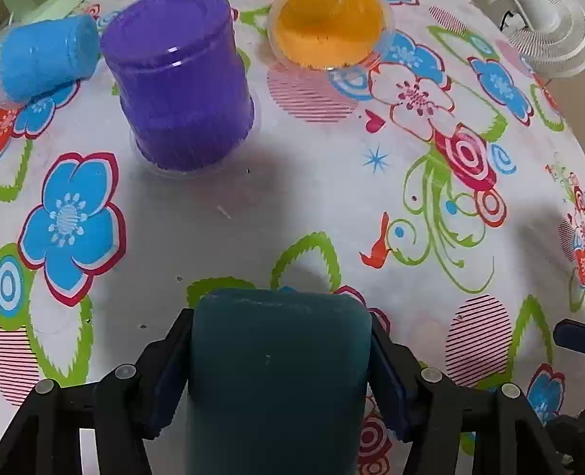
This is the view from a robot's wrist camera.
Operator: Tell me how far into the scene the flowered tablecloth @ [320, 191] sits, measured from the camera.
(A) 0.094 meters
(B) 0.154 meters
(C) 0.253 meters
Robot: (B) 0.154 meters
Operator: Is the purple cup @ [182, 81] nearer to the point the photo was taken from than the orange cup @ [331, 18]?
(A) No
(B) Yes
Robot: (B) Yes
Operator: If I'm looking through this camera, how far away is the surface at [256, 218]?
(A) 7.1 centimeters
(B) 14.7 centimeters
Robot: (B) 14.7 centimeters
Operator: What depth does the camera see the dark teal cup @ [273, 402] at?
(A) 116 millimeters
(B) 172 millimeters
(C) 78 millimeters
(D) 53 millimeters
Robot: (C) 78 millimeters
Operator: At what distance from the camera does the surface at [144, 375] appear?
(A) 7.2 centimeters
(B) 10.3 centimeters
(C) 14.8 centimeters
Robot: (A) 7.2 centimeters
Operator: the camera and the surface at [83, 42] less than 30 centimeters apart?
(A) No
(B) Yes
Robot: (B) Yes
